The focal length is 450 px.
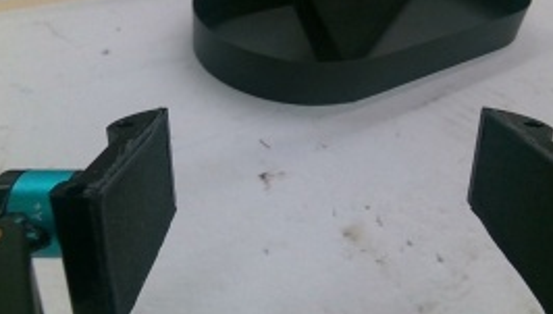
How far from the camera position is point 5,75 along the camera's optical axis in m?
0.275

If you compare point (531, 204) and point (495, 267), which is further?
point (495, 267)

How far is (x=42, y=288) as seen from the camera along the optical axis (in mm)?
174

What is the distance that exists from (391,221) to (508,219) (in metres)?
0.120

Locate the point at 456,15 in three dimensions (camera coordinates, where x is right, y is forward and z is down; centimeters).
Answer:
(16.1, 39.4, -12.6)

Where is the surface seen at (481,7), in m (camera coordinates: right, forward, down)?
(0.189, 0.405, -0.138)

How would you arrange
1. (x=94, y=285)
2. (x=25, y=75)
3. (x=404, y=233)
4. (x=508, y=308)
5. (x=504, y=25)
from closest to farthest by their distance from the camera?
(x=94, y=285) → (x=508, y=308) → (x=404, y=233) → (x=25, y=75) → (x=504, y=25)

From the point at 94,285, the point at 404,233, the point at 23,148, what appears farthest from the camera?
the point at 23,148

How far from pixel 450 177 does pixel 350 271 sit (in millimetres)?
84

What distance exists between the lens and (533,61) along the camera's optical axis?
1.112 ft

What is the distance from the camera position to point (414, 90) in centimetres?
29.6

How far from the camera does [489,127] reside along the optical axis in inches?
3.85

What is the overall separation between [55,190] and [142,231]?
0.020 meters

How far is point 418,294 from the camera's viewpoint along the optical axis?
0.601ft

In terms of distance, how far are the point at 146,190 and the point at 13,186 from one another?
0.023m

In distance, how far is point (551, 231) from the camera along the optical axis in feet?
0.257

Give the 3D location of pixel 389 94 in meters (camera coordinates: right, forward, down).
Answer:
(0.073, 0.290, -0.040)

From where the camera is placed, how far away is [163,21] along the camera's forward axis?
34.2 cm

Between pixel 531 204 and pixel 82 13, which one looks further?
pixel 82 13

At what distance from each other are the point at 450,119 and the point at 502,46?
4.88 inches

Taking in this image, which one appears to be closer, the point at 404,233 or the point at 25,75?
the point at 404,233

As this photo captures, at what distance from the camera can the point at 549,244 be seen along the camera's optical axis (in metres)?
0.079

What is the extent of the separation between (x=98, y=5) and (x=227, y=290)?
278 millimetres
